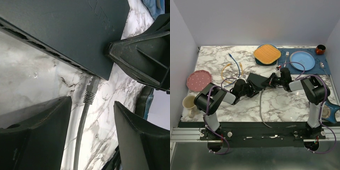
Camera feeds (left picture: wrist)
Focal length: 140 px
- How far does the camera sit from point (65, 151)?
- I'd say 0.176 m.
- Length of the straight line joining point (4, 56) and point (65, 151)?
- 0.136 m
- Is point (5, 125) nearer than 0.041 m to the camera or not? Answer yes or no.
- no
- Which is closer to where the photo was taken from, point (4, 56) or point (147, 16)?
- Pretty sure it's point (4, 56).
- What distance is point (16, 25) from the camera at?
- Roughly 0.066 m from the viewpoint.
- point (105, 139) vs point (7, 40), which is further away
- Looks like point (105, 139).
